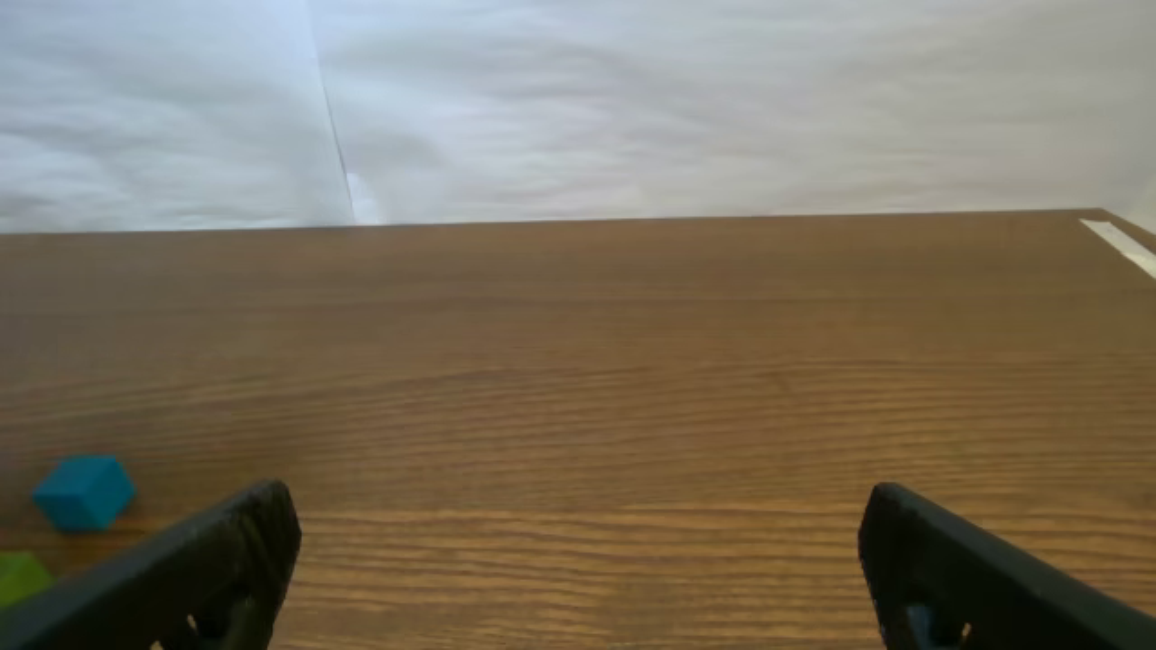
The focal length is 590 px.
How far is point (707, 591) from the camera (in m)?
0.27
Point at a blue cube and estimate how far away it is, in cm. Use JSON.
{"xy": [83, 490], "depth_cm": 29.8}
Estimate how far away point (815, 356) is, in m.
0.42
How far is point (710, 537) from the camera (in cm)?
29.4
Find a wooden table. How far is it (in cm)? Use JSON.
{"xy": [687, 362], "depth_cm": 41.8}
